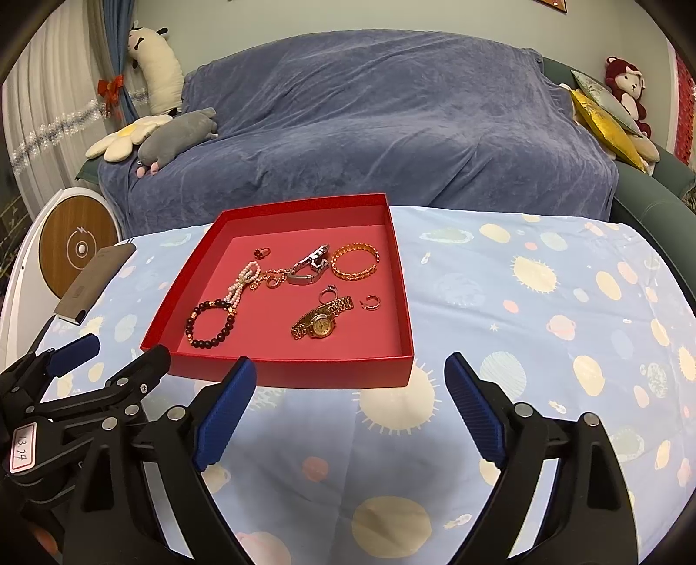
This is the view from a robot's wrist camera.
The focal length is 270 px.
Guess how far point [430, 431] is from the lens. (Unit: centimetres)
17.2 centimetres.
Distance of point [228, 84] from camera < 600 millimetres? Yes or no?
No.
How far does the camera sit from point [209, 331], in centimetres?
26.0 centimetres.
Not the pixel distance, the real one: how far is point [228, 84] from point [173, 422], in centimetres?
161.4 centimetres.
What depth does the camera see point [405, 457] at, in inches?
6.3 inches.
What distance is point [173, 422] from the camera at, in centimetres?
6.1 centimetres.
